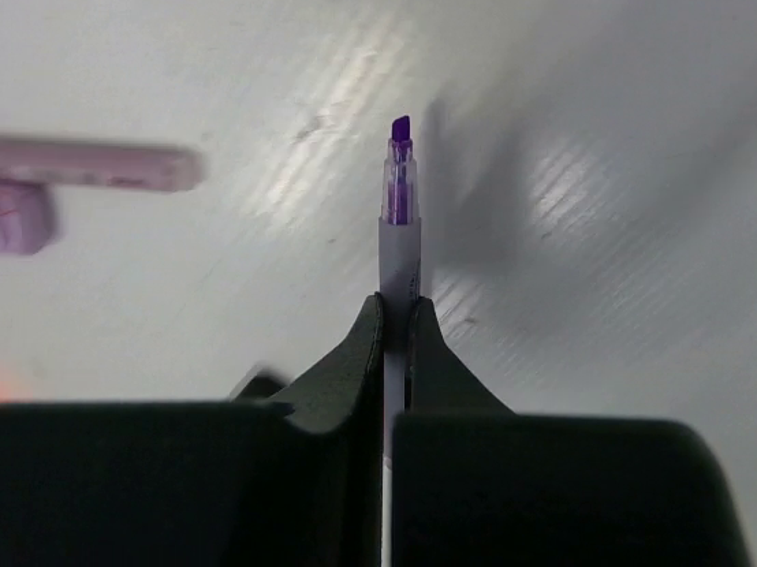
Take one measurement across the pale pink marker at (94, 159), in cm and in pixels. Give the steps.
Physical size ~ 1.2 cm
Edge pixels: (93, 184), (96, 145)
Size in the image = sqrt((96 - 93)**2 + (184 - 145)**2) = 39 px
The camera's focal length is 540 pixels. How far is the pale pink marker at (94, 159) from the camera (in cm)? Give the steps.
Depth = focal length * physical size / size in the image = 540 * 1.2 / 39 = 16.6 cm
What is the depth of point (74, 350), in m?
0.193
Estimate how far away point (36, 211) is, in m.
0.167
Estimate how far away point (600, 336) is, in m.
0.167
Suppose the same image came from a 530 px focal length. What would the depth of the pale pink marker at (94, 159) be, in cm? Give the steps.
Depth = focal length * physical size / size in the image = 530 * 1.2 / 39 = 16.3 cm
